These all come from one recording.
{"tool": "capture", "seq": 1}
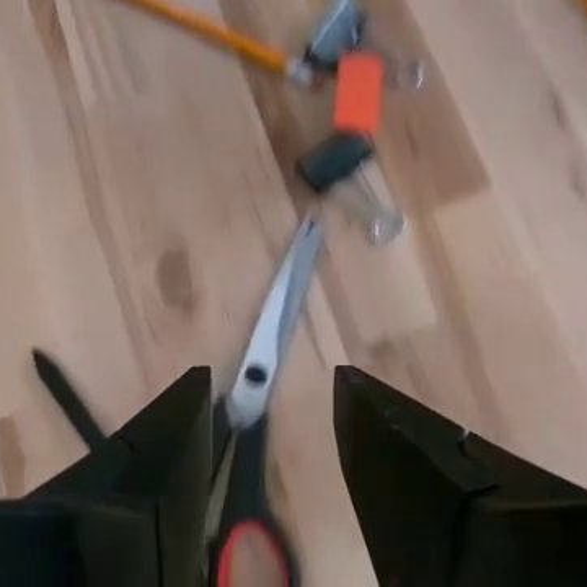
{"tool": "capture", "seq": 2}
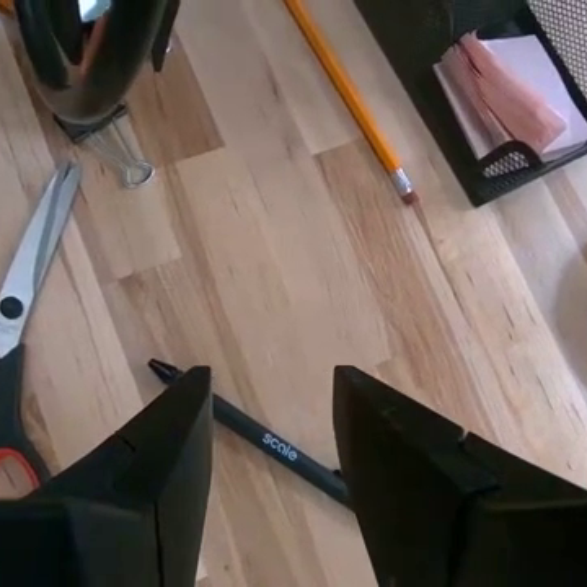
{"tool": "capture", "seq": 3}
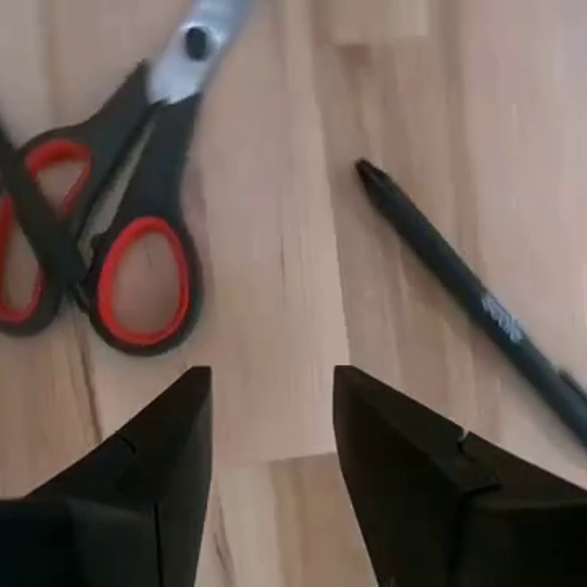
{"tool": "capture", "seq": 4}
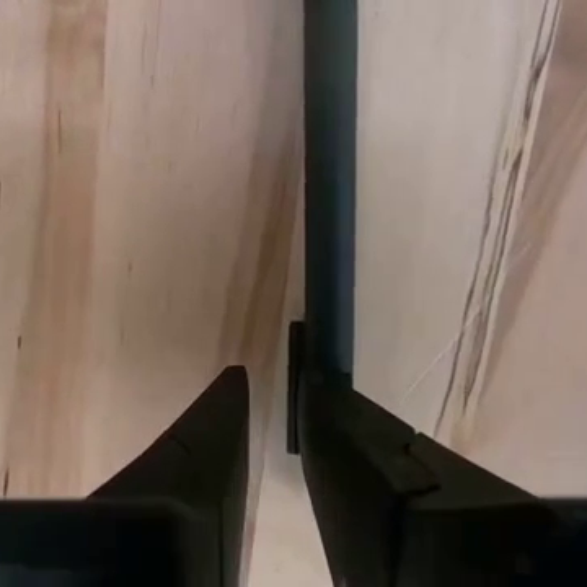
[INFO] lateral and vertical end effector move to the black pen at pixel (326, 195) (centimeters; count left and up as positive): [-0.7, 3.8]
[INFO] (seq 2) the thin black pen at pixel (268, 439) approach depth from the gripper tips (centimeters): 11.3
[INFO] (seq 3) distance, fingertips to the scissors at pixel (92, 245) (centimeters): 9.8
